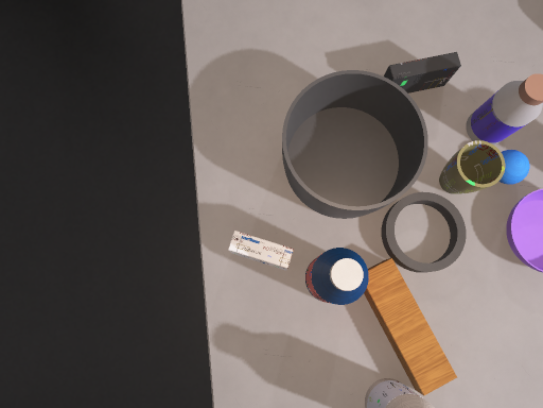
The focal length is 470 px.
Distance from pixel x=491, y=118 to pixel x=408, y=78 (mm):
106
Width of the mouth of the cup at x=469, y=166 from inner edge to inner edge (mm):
46
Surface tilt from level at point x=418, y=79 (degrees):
89
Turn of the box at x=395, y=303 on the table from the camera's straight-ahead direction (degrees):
28
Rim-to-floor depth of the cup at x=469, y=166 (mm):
81
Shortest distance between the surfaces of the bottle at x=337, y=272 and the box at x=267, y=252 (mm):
23
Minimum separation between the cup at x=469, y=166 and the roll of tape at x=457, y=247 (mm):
11
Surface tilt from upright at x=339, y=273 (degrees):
90
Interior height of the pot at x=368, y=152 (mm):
88
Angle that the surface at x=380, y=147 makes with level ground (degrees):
0
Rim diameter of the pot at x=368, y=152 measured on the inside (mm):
151
